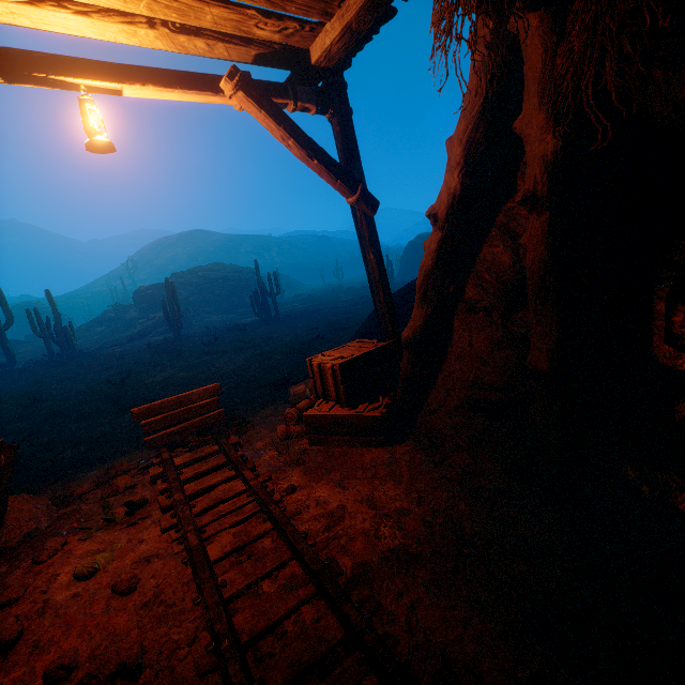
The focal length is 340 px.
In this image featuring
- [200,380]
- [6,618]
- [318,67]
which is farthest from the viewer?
[200,380]

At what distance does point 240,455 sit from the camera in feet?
15.0

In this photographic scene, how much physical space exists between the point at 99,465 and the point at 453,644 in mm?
6291

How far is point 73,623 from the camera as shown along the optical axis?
8.21ft

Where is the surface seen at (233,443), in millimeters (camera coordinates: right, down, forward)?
(-1574, 1465, 4961)

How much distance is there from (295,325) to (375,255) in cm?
1399

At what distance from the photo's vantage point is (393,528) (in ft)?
9.85

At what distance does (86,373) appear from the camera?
14062mm

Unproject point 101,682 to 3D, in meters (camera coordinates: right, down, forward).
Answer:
(-1.41, 1.99, 2.00)

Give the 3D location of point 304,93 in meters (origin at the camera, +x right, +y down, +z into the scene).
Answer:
(-0.44, -2.91, 4.00)

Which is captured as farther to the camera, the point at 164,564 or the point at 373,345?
the point at 373,345

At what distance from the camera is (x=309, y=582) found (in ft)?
8.39

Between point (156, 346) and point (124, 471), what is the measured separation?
43.9 ft

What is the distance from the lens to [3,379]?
53.1 ft

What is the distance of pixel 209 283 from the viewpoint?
32.0m

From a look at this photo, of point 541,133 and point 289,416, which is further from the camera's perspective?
point 289,416

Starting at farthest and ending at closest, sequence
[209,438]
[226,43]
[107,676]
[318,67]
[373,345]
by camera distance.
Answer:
[209,438]
[373,345]
[318,67]
[226,43]
[107,676]

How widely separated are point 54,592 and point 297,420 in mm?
2869

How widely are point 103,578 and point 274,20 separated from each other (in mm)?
5111

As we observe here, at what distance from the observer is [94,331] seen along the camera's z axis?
93.5 feet

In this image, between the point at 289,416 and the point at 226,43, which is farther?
the point at 289,416

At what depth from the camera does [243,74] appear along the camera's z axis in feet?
11.2

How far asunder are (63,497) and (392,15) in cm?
686
